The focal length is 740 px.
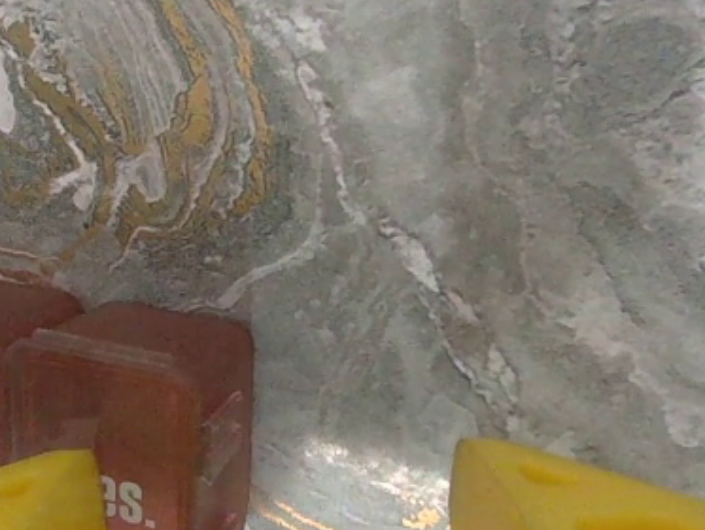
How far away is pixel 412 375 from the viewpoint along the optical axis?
0.104 metres

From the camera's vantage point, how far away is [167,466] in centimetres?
9.0

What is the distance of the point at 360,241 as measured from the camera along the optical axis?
3.97 inches

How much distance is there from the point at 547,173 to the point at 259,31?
0.136ft

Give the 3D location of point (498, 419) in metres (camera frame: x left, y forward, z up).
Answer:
(-0.019, 0.103, -0.020)

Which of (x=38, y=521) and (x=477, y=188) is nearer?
(x=38, y=521)

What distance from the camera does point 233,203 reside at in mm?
104

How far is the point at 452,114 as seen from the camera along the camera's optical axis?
3.70 inches

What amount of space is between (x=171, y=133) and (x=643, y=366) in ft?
0.228

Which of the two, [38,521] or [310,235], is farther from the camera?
[310,235]

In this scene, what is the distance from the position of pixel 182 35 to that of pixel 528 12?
1.82 inches

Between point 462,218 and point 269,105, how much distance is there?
0.098 ft

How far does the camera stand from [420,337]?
0.102m

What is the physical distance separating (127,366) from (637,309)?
0.205 feet

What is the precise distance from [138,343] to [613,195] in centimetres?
6.1

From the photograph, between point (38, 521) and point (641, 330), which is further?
point (641, 330)

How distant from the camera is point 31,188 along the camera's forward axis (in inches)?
4.40

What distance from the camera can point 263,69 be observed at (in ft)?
0.322

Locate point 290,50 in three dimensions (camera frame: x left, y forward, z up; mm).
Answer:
(8, 97, 29)

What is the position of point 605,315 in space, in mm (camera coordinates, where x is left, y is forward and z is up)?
(-31, 96, -6)

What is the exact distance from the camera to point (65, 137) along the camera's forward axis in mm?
108
